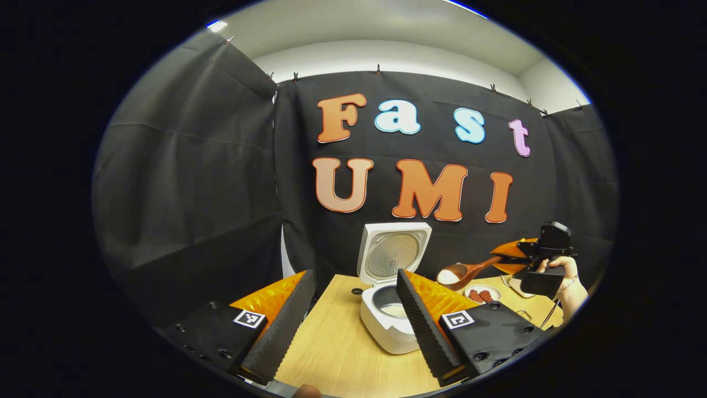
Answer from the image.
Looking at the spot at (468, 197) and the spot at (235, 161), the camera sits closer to the spot at (235, 161).
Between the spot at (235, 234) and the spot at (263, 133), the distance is 62.0 cm.
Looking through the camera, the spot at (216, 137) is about 48.8 cm away.
